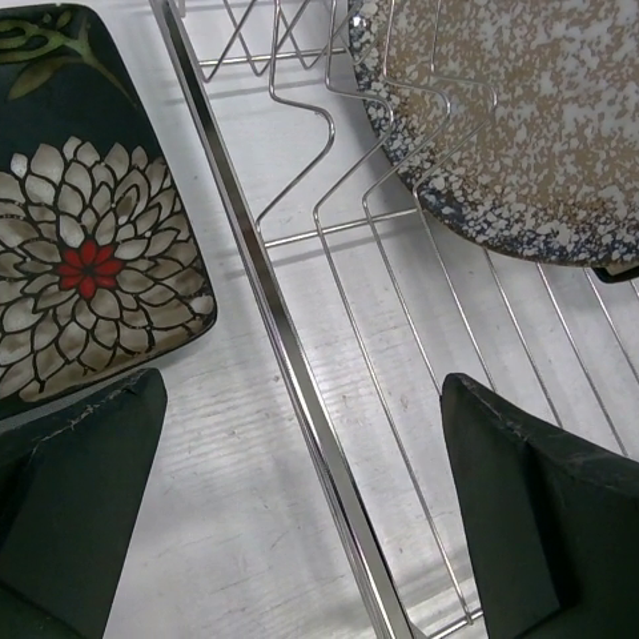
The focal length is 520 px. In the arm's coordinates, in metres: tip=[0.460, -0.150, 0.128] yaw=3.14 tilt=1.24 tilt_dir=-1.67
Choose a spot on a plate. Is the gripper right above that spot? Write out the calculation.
Plate: pixel (55, 273)
Going straight down, the gripper lands at: (245, 436)
Error right in the image ≈ -0.095 m
Error up in the image ≈ 0.070 m
Image right, in the arm's axes = (cos(yaw), sin(yaw)) = (cos(3.14), sin(3.14)) = (-1.000, 0.002)
Image up, in the arm's axes = (-sin(yaw), cos(yaw)) = (-0.002, -1.000)
Move = error right · image right + error up · image up = -0.095 · (-1.000, 0.002) + 0.070 · (-0.002, -1.000) = (0.095, -0.070) m
Target = tip + move = (0.460, -0.150) + (0.095, -0.070) = (0.555, -0.220) m
Distance to move = √(0.095² + (-0.070)²) = 0.118 m
Lined up (within 0.02 m)? 0.118 ≥ 0.02, so no
